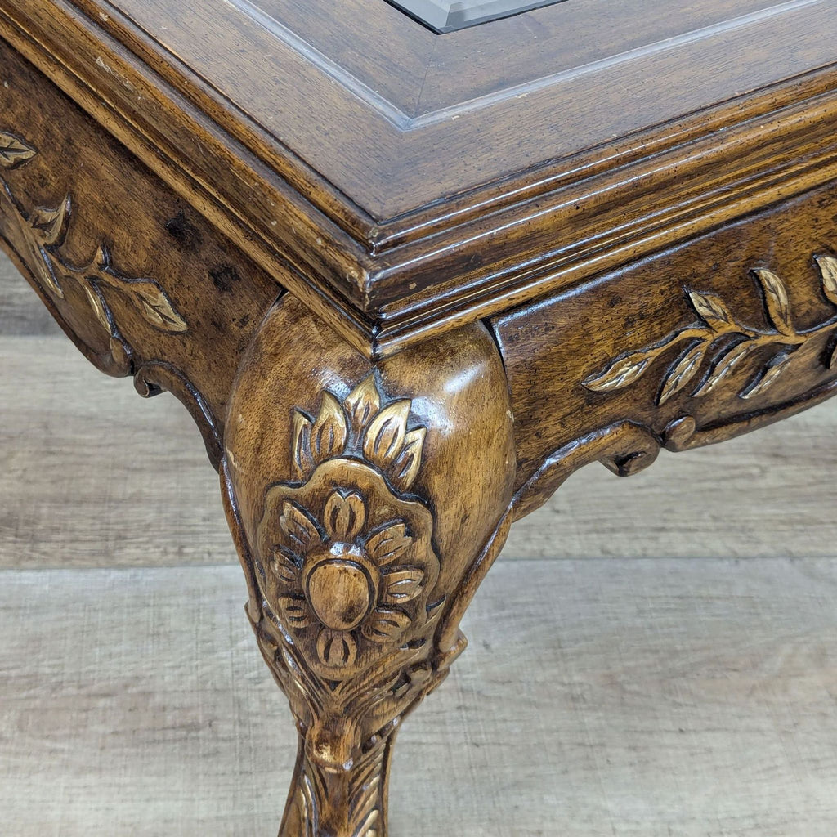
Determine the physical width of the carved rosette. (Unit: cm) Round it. 6
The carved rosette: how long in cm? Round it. 10
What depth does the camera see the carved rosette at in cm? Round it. 66
